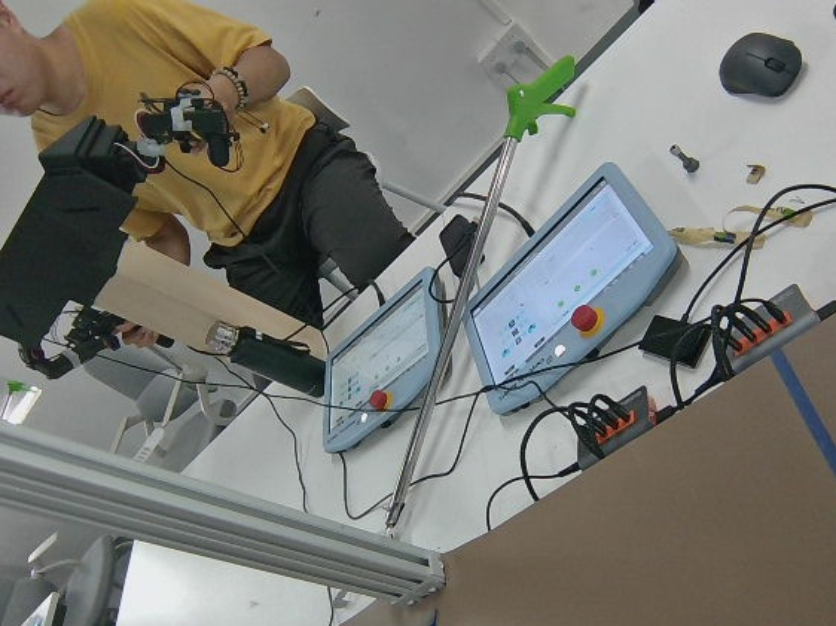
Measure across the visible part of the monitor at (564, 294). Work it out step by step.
Real span: about 29.3 cm
Opposite edges: (482, 377), (649, 210)
Apparent span = sqrt((649 - 482)^2 + (377 - 210)^2) = 236 px
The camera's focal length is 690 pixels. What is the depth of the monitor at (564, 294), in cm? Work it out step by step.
Distance = focal length * real span / apparent span = 690 * 29.3 / 236 = 85.7 cm
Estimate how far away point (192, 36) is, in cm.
131.3
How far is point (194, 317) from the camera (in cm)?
120.4
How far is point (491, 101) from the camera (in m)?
2.397
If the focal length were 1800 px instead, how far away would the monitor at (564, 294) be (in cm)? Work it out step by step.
Distance = focal length * real span / apparent span = 1800 * 29.3 / 236 = 223.5 cm
